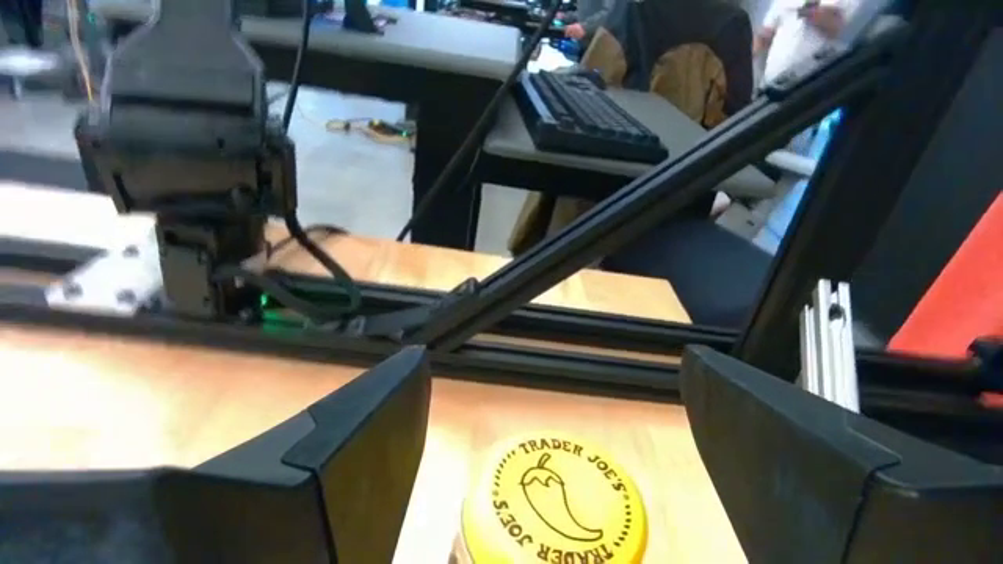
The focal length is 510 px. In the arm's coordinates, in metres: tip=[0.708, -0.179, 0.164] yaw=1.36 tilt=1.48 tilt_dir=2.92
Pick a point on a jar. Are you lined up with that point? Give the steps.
Jar: pixel (557, 505)
Going straight down, the gripper lands at: (521, 506)
Error right in the picture ≈ 0.010 m
Error up in the picture ≈ 0.002 m
Picture right, in the arm's axes = (cos(yaw), sin(yaw)) = (cos(1.36), sin(1.36)) = (0.209, 0.978)
Picture up, in the arm's axes = (-sin(yaw), cos(yaw)) = (-0.978, 0.209)
Move = error right × picture right + error up × picture up = 0.010 × (0.209, 0.978) + 0.002 × (-0.978, 0.209) = (0.000, 0.010) m
Goal = tip + move = (0.708, -0.179) + (0.000, 0.010) = (0.708, -0.169) m
Length of the move = √(0.000² + 0.010²) = 0.010 m
Lined up (within 0.02 m)? 0.010 < 0.02, so yes
